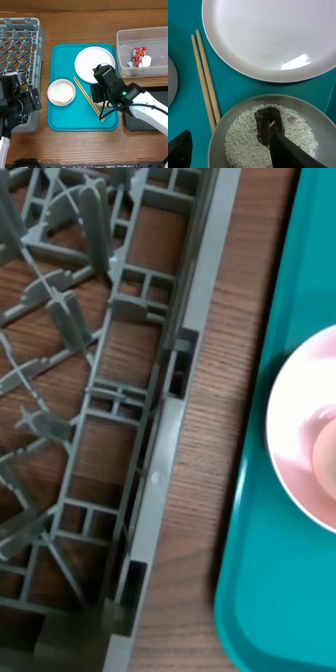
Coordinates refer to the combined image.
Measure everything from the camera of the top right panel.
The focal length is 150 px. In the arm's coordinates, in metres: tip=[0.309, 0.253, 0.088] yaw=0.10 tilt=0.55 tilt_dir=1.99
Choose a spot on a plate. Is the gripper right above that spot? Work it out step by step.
Plate: pixel (288, 37)
Going straight down, the gripper lands at: (242, 122)
Gap right in the image: about 0.052 m
Gap up in the image: about 0.098 m
Image right, in the arm's axes = (cos(yaw), sin(yaw)) = (cos(0.10), sin(0.10)) = (0.995, 0.100)
Image up, in the arm's axes = (-sin(yaw), cos(yaw)) = (-0.100, 0.995)
Move = gap right * image right + gap up * image up = 0.052 * (0.995, 0.100) + 0.098 * (-0.100, 0.995) = (0.042, 0.103) m
Target = tip + move = (0.309, 0.253) + (0.042, 0.103) = (0.351, 0.356) m
Distance to move = sqrt(0.042^2 + 0.103^2) = 0.111 m
Lined up (within 0.02 m)? 0.111 >= 0.02, so no
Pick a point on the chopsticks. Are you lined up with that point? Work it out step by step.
Chopsticks: pixel (205, 84)
Going straight down, the gripper lands at: (242, 122)
Gap right in the image: about -0.052 m
Gap up in the image: about 0.043 m
Image right, in the arm's axes = (cos(yaw), sin(yaw)) = (cos(0.10), sin(0.10)) = (0.995, 0.100)
Image up, in the arm's axes = (-sin(yaw), cos(yaw)) = (-0.100, 0.995)
Move = gap right * image right + gap up * image up = -0.052 * (0.995, 0.100) + 0.043 * (-0.100, 0.995) = (-0.056, 0.038) m
Target = tip + move = (0.309, 0.253) + (-0.056, 0.038) = (0.253, 0.291) m
Distance to move = sqrt((-0.056)^2 + 0.038^2) = 0.068 m
Lined up (within 0.02 m)? 0.068 >= 0.02, so no
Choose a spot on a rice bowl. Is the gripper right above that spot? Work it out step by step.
Rice bowl: pixel (316, 117)
Going straight down, the gripper lands at: (242, 122)
Gap right in the image: about 0.069 m
Gap up in the image: about 0.008 m
Image right, in the arm's axes = (cos(yaw), sin(yaw)) = (cos(0.10), sin(0.10)) = (0.995, 0.100)
Image up, in the arm's axes = (-sin(yaw), cos(yaw)) = (-0.100, 0.995)
Move = gap right * image right + gap up * image up = 0.069 * (0.995, 0.100) + 0.008 * (-0.100, 0.995) = (0.068, 0.015) m
Target = tip + move = (0.309, 0.253) + (0.068, 0.015) = (0.377, 0.268) m
Distance to move = sqrt(0.068^2 + 0.015^2) = 0.070 m
Lined up (within 0.02 m)? 0.070 >= 0.02, so no
